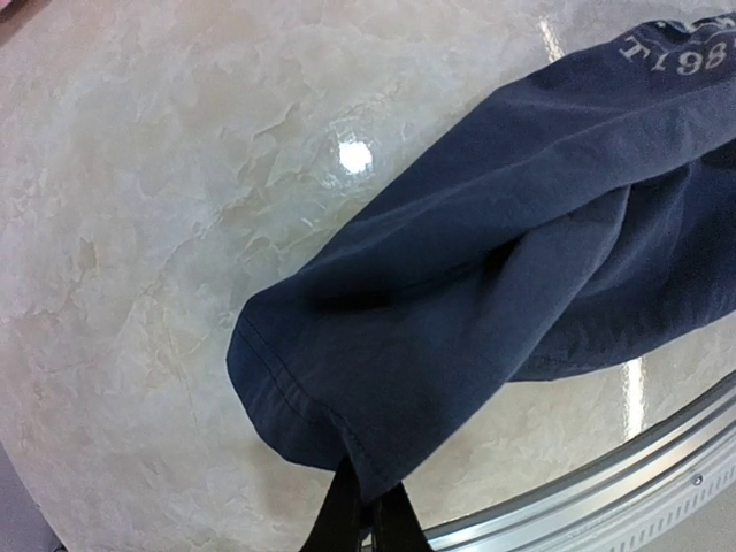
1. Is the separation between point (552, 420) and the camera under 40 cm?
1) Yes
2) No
1
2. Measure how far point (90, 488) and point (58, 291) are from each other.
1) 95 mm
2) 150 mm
2
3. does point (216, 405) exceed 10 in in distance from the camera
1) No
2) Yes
1
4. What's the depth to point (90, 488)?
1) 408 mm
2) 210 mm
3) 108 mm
2
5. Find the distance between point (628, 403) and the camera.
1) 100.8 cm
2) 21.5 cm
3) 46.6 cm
2
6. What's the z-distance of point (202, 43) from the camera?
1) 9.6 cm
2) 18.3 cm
2
